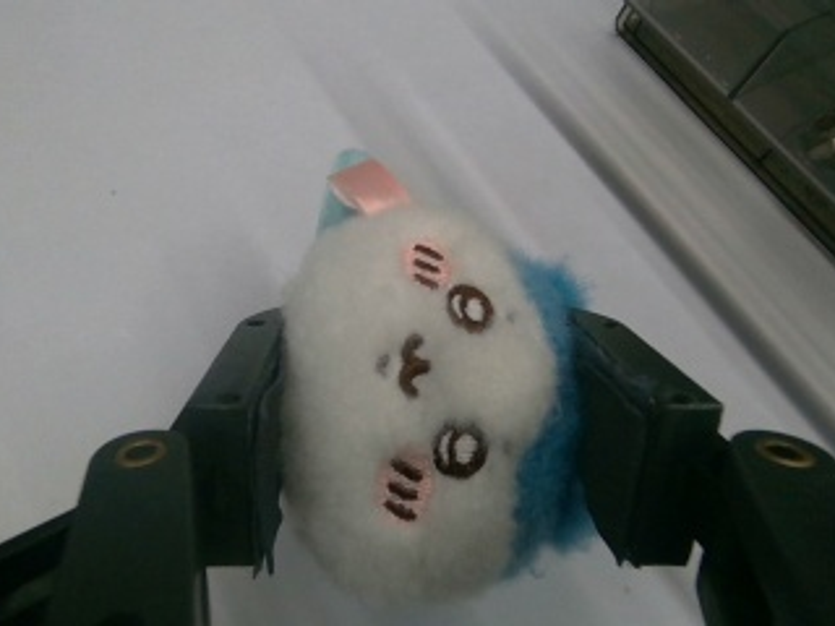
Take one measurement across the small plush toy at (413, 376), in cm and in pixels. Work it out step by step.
Real size ≈ 3.8 cm
Edge pixels: (288, 376), (572, 376)
Apparent size = 572 − 288 = 284 px
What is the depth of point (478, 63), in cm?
21.5
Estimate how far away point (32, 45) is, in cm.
18.6
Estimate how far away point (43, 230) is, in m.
0.16
